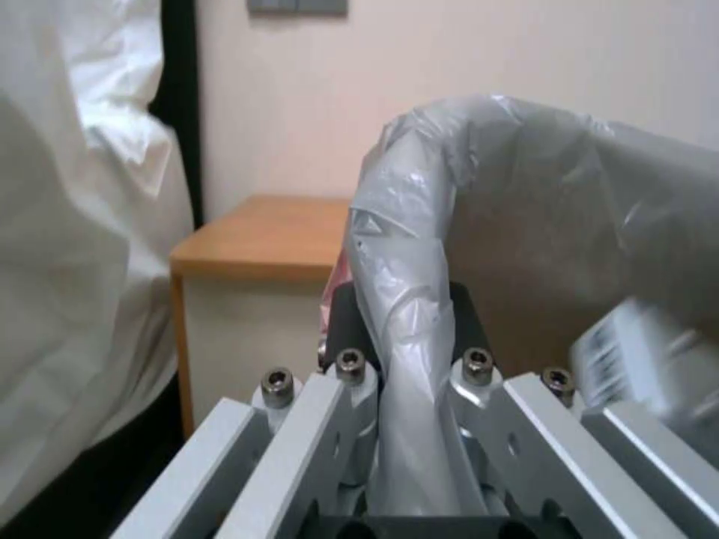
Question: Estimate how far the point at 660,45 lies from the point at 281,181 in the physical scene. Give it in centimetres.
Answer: 68.8 cm.

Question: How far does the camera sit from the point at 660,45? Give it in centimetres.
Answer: 63.1 cm.

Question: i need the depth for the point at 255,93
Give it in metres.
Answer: 0.638 m.

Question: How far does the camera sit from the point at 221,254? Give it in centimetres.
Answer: 36.4 cm.

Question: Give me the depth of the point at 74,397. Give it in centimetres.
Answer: 23.8 cm.

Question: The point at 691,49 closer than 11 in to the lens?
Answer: Nope.

